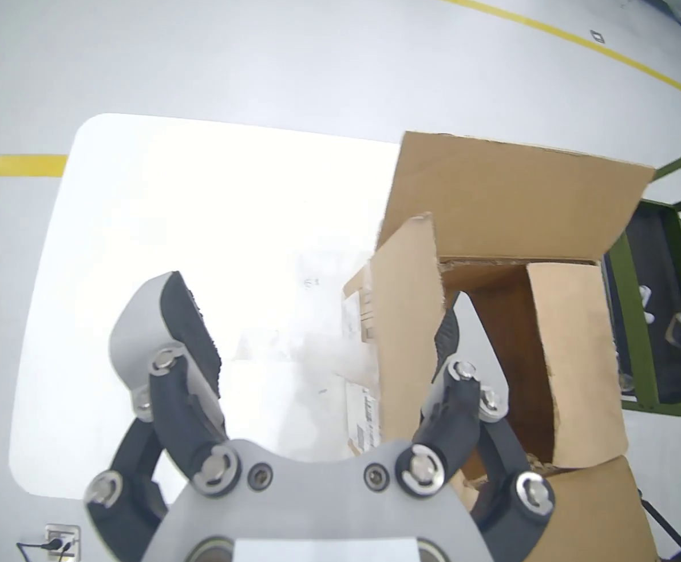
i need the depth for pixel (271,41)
49.3 inches.
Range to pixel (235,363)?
15.1 inches.
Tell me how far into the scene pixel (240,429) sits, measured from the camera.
14.4 inches.
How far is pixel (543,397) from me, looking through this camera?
16.1 inches.
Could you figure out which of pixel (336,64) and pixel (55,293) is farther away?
Pixel (336,64).
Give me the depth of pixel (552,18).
74.4 inches.
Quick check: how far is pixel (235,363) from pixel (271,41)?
61.1 inches.
